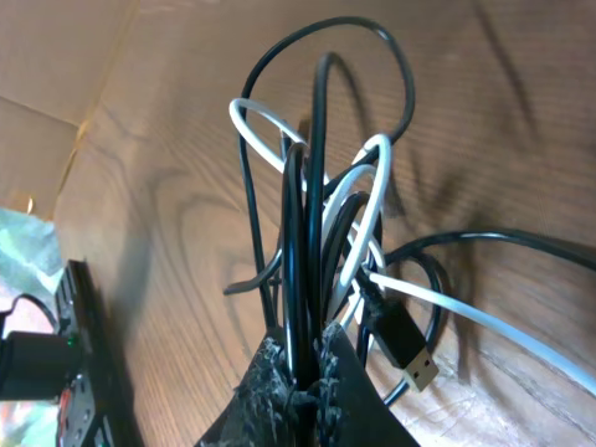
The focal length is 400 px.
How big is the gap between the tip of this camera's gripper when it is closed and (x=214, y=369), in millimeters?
194

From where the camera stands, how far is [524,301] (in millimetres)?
143

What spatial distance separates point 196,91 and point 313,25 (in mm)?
177

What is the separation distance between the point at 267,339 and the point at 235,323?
7.31 inches

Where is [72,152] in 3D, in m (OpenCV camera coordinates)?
(-0.463, -0.146, 0.818)

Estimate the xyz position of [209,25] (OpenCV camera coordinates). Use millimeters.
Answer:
(-100, -222, 448)

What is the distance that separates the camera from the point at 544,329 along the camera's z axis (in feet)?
0.445

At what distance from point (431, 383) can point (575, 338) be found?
0.178 feet

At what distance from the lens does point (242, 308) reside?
0.264 m

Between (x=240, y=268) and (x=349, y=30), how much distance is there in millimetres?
173

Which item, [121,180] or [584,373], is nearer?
[584,373]

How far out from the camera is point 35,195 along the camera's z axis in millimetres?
817

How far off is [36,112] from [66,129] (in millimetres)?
58

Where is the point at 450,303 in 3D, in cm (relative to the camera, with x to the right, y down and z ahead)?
(5.9, 3.1, 15.7)

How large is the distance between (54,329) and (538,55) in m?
0.533

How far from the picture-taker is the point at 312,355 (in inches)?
3.25

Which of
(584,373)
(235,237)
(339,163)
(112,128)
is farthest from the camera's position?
(112,128)

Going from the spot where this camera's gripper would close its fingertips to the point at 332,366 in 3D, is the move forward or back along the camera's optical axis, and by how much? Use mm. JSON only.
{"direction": "back", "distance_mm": 18}

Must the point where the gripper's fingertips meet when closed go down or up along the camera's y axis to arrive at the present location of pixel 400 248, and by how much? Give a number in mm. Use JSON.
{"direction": "up", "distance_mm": 23}

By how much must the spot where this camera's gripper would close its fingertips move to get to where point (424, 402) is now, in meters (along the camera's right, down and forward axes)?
(0.051, 0.037, 0.065)

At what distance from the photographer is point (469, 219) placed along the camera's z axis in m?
0.165

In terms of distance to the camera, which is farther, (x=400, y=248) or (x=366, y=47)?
(x=366, y=47)

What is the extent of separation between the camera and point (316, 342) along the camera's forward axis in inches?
3.33

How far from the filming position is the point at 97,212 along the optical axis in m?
0.587

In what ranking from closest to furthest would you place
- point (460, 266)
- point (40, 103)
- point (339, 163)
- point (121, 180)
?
point (460, 266)
point (339, 163)
point (121, 180)
point (40, 103)

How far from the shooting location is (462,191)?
17.1 cm

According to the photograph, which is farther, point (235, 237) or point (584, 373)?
point (235, 237)
